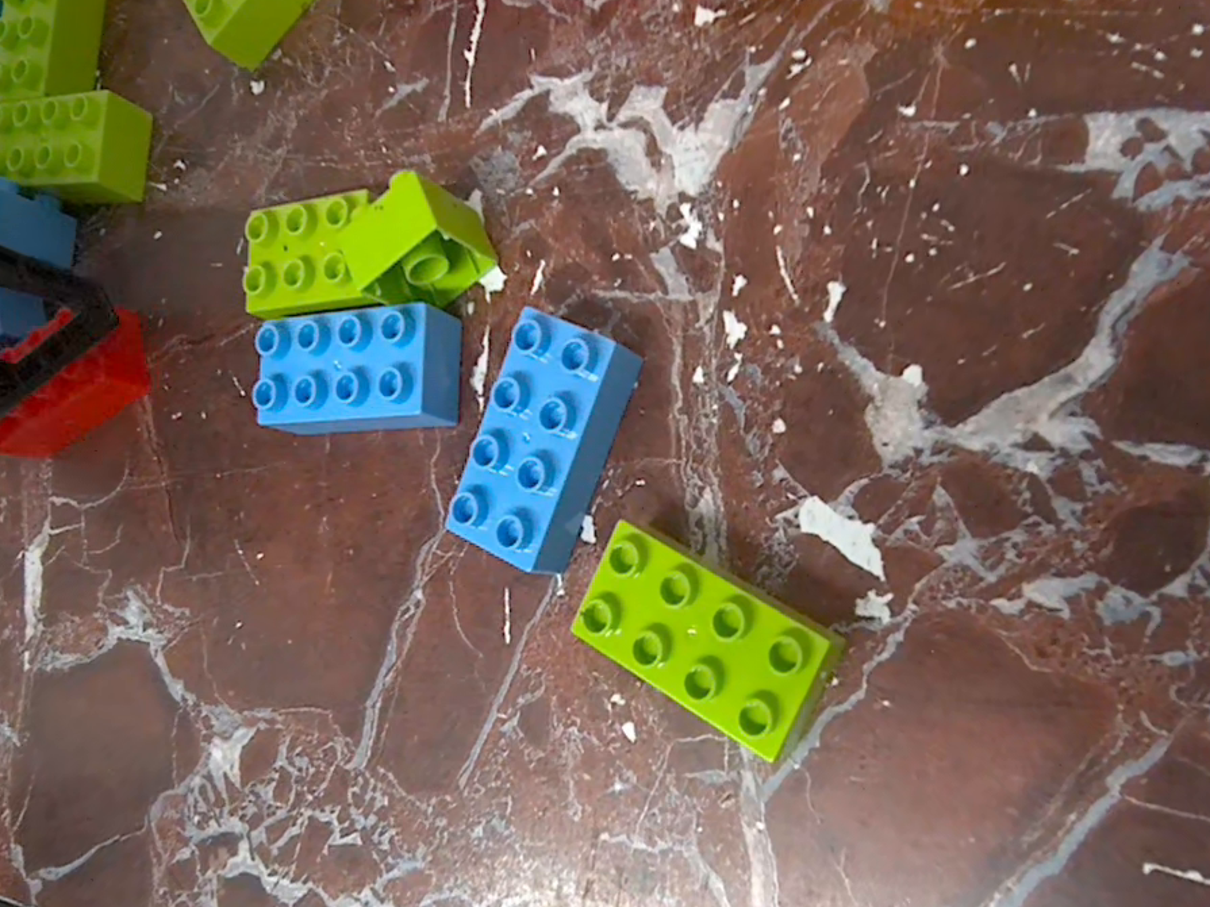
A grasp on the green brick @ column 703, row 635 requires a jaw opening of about 32 mm.
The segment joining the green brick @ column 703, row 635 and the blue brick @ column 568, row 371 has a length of 76 mm.
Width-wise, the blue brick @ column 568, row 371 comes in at 37 mm.
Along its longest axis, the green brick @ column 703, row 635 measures 65 mm.
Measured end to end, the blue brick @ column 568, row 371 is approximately 62 mm.
